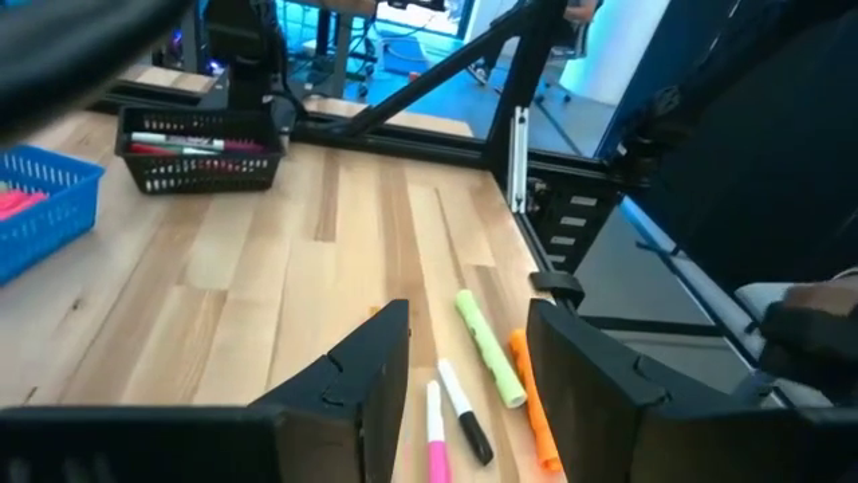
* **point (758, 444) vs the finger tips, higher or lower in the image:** lower
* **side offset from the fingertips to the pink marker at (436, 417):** 0.7 cm left
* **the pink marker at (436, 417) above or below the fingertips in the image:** below
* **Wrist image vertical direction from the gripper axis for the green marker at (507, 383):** down
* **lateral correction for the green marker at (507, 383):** right
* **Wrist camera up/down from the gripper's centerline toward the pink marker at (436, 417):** down
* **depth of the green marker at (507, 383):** 34.4 cm
